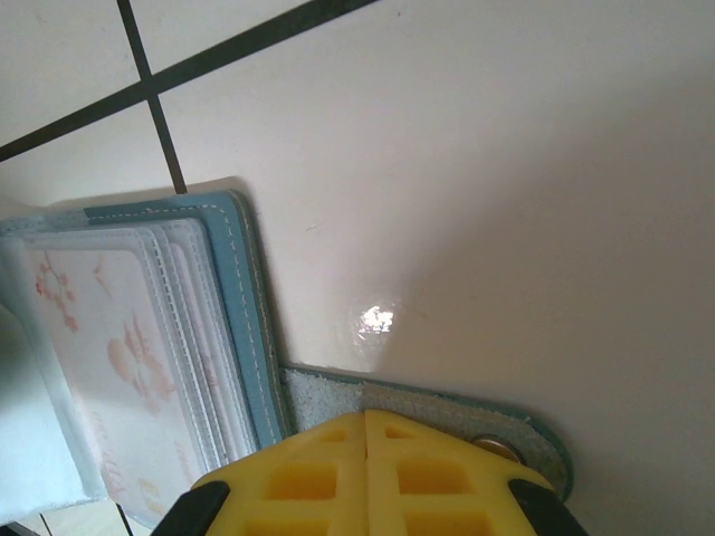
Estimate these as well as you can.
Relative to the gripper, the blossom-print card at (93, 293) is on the left.
